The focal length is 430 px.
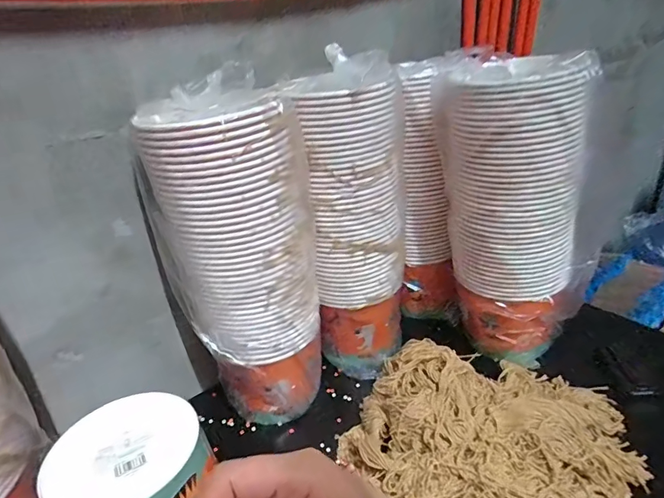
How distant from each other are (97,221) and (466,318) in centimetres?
56.9

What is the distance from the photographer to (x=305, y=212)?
0.52m

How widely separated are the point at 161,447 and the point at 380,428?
11.55 inches

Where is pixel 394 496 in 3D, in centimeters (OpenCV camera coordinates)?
(7.2, 28.6, 49.6)

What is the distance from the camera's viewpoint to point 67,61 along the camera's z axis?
0.47 metres

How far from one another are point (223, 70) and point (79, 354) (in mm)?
428

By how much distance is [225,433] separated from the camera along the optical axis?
631 mm

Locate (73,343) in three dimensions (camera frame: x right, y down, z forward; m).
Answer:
(-0.349, 0.128, 0.578)

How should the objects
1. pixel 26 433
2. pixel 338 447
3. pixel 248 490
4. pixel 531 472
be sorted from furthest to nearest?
pixel 338 447 > pixel 531 472 > pixel 26 433 > pixel 248 490

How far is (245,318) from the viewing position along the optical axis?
1.692 feet

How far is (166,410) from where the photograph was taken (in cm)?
42.3

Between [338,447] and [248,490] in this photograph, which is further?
[338,447]

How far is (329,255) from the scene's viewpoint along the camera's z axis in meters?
0.61

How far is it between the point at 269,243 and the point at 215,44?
290 mm

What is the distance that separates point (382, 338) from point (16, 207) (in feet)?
1.70

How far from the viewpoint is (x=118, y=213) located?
1.825ft

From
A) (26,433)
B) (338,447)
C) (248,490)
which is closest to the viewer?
(248,490)

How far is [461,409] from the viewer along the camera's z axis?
1.759ft

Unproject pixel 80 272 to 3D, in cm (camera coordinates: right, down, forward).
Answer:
(-32.5, 3.1, 55.4)

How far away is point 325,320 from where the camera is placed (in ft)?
2.29

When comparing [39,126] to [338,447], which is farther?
[338,447]

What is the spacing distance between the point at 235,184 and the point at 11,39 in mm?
268

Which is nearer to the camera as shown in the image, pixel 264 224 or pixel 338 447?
pixel 264 224
